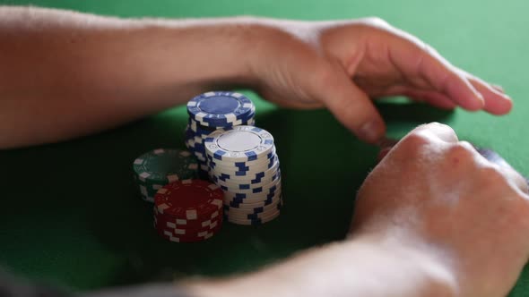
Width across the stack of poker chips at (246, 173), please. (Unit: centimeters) about 3.7 cm
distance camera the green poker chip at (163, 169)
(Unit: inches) about 21.9 in
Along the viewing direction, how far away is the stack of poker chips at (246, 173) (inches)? about 21.2 in
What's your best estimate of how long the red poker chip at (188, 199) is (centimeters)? about 3.9 cm
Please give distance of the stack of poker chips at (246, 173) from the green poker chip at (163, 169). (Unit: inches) about 2.1 in
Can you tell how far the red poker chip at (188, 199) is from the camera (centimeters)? about 53.2 cm
